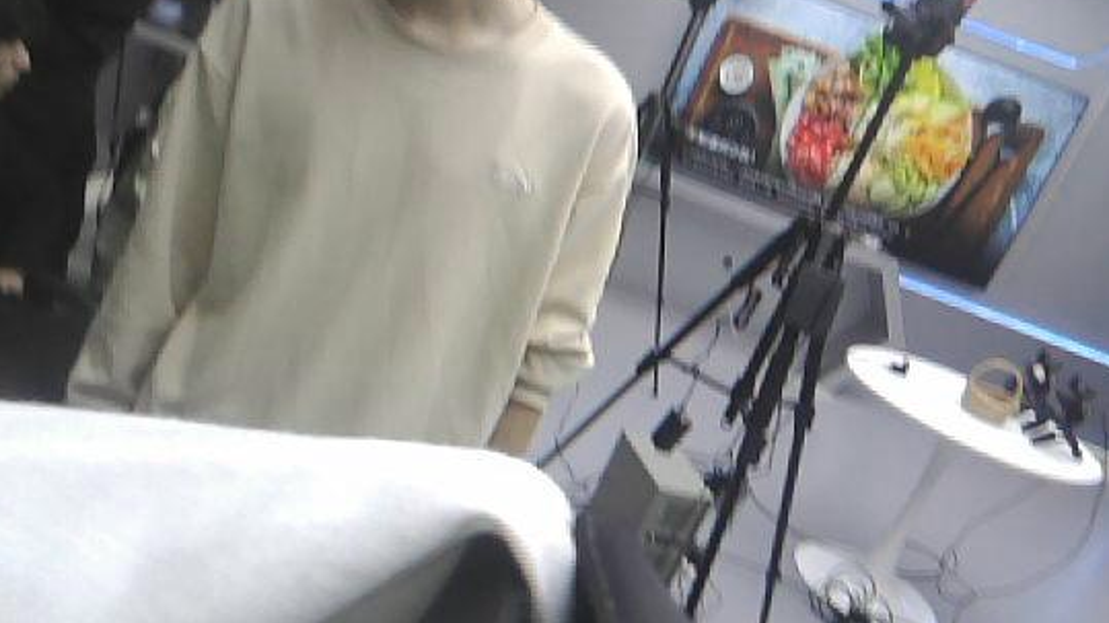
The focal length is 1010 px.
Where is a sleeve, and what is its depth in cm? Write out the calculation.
Position in the image: (558, 354)
Edges: (542, 409), (634, 115)
Size in the image = sqrt((634 - 542)**2 + (409 - 115)**2) = 308 px
Real size ~ 30.6 cm
Distance = focal length * real size / size in the image = 1010 * 30.6 / 308 = 100.3 cm
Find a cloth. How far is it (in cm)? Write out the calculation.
Position in the image: (371, 247)
Edges: (157, 165), (607, 265)
Size in the image = sqrt((607 - 157)**2 + (265 - 165)**2) = 461 px
Real size ~ 41.8 cm
Distance = focal length * real size / size in the image = 1010 * 41.8 / 461 = 91.6 cm
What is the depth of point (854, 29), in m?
4.341
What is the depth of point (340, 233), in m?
0.881
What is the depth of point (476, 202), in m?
0.884
